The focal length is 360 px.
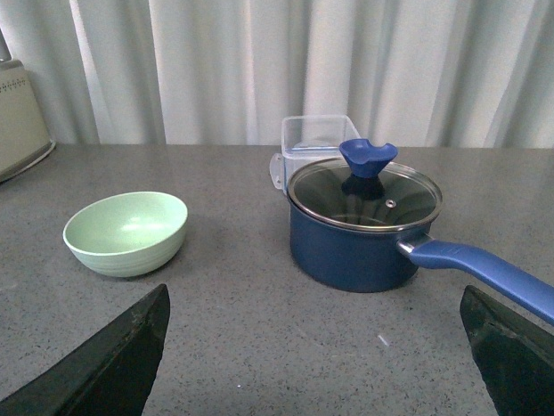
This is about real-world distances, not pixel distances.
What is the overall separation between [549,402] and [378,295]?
1.049 ft

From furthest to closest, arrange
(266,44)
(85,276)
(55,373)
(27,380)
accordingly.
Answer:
1. (266,44)
2. (85,276)
3. (27,380)
4. (55,373)

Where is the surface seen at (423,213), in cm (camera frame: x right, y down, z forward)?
(14.9, 0.6, 35.8)

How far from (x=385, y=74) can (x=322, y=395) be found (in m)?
0.636

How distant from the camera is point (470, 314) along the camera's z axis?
0.095 meters

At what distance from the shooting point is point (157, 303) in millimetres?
90

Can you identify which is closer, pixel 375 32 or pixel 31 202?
pixel 31 202

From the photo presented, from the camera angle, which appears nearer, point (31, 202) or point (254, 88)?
point (31, 202)

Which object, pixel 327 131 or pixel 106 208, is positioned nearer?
pixel 106 208

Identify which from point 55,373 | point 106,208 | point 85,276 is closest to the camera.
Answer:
point 55,373

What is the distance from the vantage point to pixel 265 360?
1.018 feet

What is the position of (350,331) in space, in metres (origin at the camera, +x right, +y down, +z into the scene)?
(0.071, 0.119, 0.337)

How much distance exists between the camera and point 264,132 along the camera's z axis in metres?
0.774

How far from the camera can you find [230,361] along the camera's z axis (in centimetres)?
31.0

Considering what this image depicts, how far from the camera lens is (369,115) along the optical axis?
77.6 cm

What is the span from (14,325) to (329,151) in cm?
58.3

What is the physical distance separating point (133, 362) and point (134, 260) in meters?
0.313

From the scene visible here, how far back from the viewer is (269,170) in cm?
67.5

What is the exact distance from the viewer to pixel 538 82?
741 millimetres

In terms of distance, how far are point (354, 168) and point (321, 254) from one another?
3.85 inches

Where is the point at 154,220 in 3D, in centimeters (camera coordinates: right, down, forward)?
(-16.2, 1.7, 47.0)

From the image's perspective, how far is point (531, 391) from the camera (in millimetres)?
75

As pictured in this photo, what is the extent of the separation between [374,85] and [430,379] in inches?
23.98
